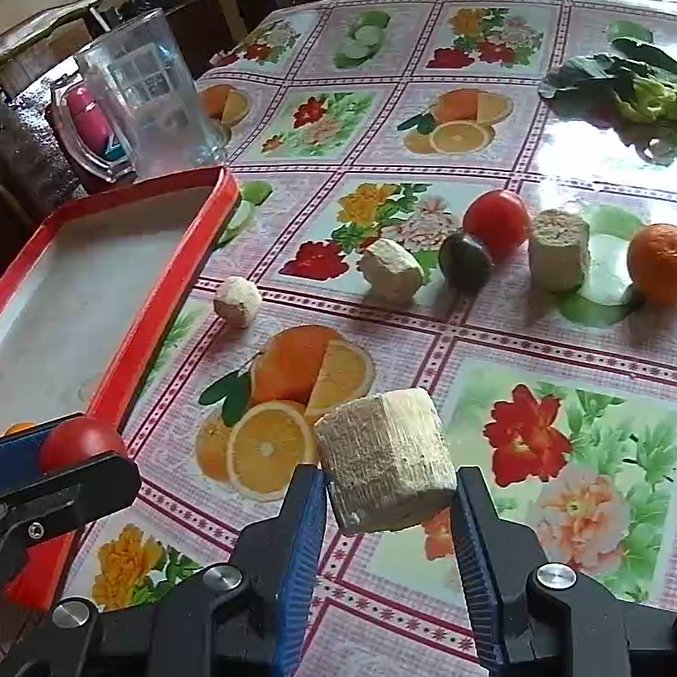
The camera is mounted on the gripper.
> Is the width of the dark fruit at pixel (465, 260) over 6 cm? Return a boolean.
False
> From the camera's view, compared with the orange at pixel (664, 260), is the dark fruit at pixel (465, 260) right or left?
Left
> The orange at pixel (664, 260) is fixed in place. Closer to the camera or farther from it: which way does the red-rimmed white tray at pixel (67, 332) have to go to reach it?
Closer
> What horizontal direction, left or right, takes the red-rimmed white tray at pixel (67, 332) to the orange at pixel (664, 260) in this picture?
Right
